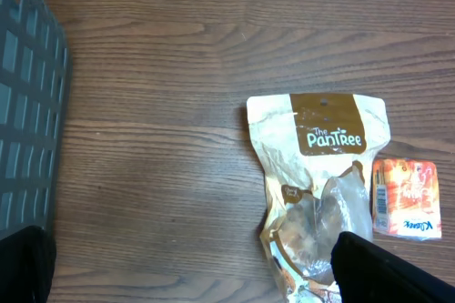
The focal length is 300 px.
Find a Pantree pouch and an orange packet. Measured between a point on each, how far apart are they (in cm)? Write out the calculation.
Pantree pouch: pixel (319, 133), depth ≈ 28.1 cm
Orange packet: pixel (406, 194), depth ≈ 29.0 cm
Gap in the image plane ≈ 10.9 cm
Depth gap = 29.0 − 28.1 = 0.9 cm
Total distance = √(gap in the image plane² + depth gap²) = √(10.9² + 0.9²) = 10.9 cm
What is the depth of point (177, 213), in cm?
32.2
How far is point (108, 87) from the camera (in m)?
0.340
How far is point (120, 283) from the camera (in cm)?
31.5
